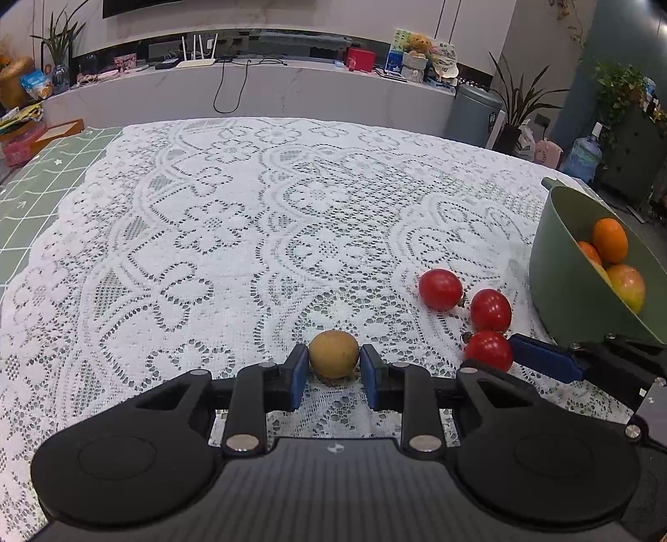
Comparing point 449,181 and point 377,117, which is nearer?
point 449,181

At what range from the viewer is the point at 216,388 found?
94mm

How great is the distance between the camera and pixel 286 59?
1.377 metres

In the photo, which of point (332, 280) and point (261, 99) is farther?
point (261, 99)

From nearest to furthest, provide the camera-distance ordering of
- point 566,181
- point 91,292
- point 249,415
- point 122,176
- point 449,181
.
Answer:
point 249,415, point 91,292, point 122,176, point 449,181, point 566,181

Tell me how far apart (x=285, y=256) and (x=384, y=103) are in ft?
5.168

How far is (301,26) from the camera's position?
1.282 m

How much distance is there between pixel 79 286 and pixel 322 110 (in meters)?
1.563

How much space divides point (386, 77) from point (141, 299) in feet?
5.490

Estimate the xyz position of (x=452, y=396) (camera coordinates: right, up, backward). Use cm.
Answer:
(3.8, -3.8, -9.1)

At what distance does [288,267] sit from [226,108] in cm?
152.0

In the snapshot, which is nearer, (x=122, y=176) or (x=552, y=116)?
(x=122, y=176)

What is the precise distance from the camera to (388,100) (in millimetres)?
1454

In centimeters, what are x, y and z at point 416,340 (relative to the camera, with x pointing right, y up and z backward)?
(5.2, -3.9, -19.3)

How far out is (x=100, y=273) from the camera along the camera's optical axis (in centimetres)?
18.2

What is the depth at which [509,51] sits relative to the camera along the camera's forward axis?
1395 millimetres

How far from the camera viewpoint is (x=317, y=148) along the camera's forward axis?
1.174ft

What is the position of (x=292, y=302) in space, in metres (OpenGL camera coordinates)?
(-0.027, -0.015, -0.197)

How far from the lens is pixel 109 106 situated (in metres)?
1.155

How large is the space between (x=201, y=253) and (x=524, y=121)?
229.8 centimetres

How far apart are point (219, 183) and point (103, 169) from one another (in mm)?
168

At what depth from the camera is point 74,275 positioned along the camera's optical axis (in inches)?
6.90

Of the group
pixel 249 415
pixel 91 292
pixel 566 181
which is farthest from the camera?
pixel 566 181
